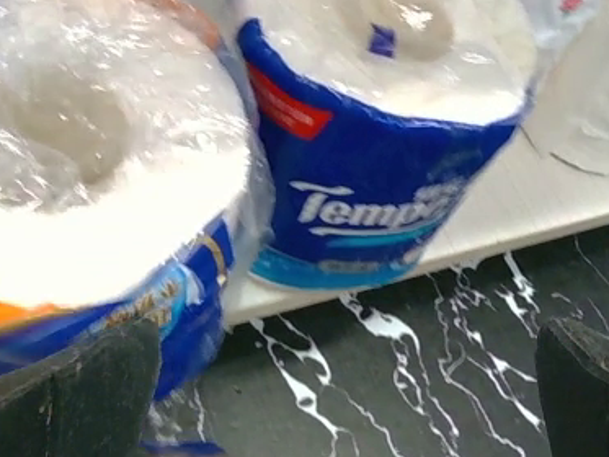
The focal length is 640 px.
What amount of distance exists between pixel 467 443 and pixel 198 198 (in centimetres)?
23.3

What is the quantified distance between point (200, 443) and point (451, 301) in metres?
0.161

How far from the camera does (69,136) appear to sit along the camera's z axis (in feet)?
0.532

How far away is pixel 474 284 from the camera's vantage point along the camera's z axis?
378mm

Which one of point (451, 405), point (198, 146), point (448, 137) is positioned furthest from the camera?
point (451, 405)

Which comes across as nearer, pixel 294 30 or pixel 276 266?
pixel 294 30

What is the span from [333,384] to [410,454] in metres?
0.052

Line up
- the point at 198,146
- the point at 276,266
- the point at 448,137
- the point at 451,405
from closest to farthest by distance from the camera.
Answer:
1. the point at 198,146
2. the point at 448,137
3. the point at 276,266
4. the point at 451,405

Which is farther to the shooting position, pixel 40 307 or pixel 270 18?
pixel 270 18

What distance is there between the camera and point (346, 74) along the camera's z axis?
18.1 centimetres

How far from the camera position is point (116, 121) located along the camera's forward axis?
6.39 inches

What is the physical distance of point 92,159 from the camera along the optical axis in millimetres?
162

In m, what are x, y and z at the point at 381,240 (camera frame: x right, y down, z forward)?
(0.028, 0.005, 0.232)

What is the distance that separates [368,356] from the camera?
337 mm

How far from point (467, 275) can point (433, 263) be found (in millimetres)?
85

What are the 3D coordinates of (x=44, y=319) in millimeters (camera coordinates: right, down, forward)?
(-51, 18, 134)

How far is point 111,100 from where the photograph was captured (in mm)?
163

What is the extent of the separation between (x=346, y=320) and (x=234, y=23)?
7.58 inches

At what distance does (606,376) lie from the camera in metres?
0.100

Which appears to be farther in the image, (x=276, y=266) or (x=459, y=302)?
(x=459, y=302)

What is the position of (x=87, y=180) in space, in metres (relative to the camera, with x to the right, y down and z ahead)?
(-0.051, -0.011, 0.160)

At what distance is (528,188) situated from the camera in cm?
34.0

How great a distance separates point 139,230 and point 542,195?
255 millimetres
